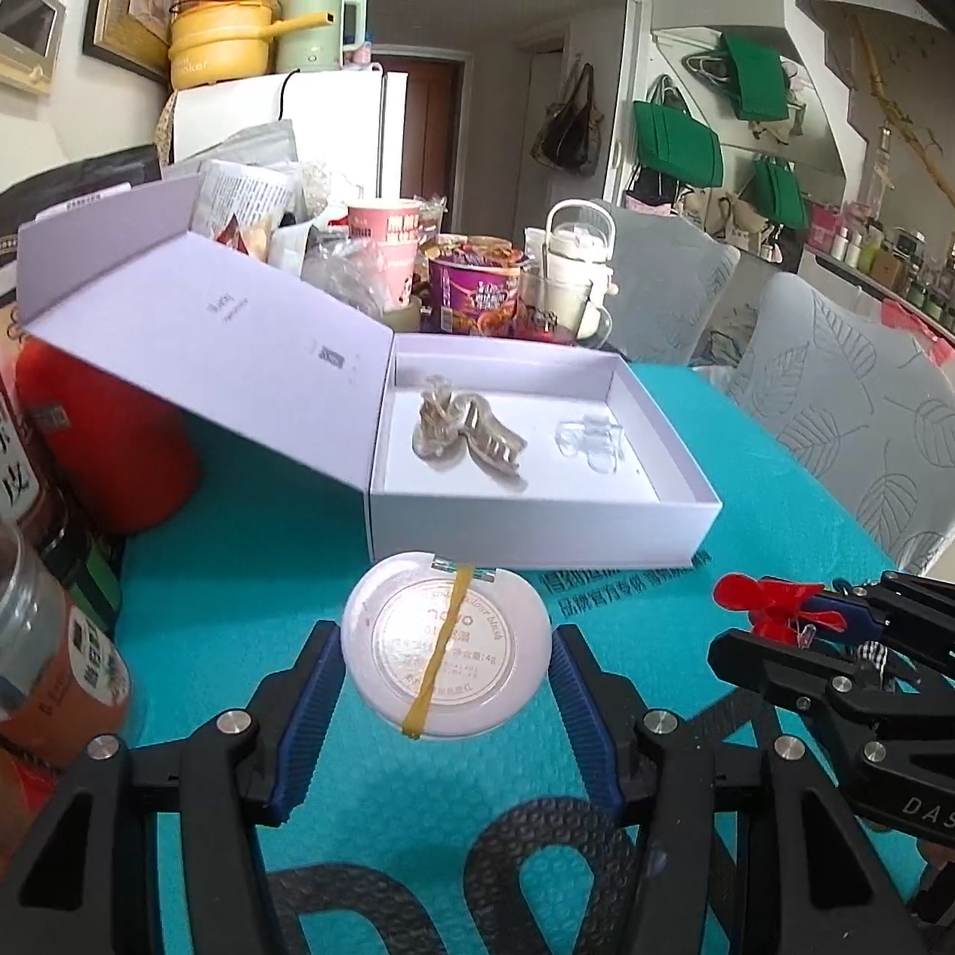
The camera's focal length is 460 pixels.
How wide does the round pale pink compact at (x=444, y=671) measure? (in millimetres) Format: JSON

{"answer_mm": 49}

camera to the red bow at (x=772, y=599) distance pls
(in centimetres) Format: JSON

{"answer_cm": 11}

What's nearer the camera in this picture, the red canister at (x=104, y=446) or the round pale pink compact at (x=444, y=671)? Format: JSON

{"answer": "round pale pink compact"}

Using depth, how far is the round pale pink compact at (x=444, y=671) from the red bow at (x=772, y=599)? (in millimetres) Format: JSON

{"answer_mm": 98}

